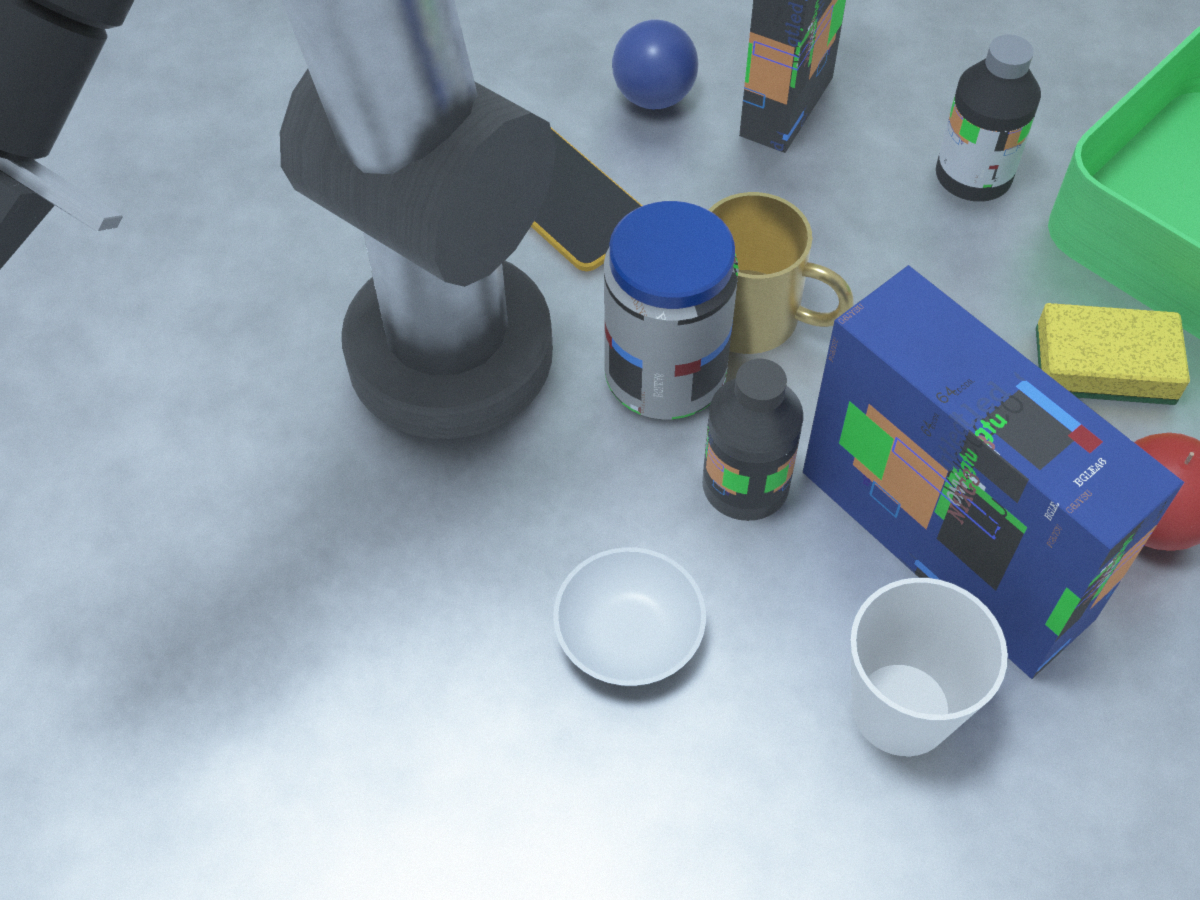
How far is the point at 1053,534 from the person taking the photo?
2.538 feet

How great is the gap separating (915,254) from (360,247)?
40.6 cm

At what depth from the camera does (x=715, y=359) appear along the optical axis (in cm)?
94.1

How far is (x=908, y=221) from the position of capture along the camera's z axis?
107.8 centimetres

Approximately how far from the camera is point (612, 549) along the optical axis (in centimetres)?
90.2

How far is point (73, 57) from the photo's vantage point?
21.13 inches

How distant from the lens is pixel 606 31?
1.189 m

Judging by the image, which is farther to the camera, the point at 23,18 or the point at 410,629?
the point at 410,629

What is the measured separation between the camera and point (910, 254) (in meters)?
1.061

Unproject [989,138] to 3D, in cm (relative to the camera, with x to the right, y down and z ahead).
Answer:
(27.7, -22.1, 103.3)

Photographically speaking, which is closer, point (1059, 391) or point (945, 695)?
point (1059, 391)

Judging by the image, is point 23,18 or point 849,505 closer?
point 23,18

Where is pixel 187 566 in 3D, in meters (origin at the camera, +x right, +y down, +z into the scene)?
(-0.263, 0.074, 0.927)

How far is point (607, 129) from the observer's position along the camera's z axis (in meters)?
1.130

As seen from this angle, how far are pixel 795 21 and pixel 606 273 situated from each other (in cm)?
25.2

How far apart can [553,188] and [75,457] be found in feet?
1.284

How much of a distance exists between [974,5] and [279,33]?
573 millimetres
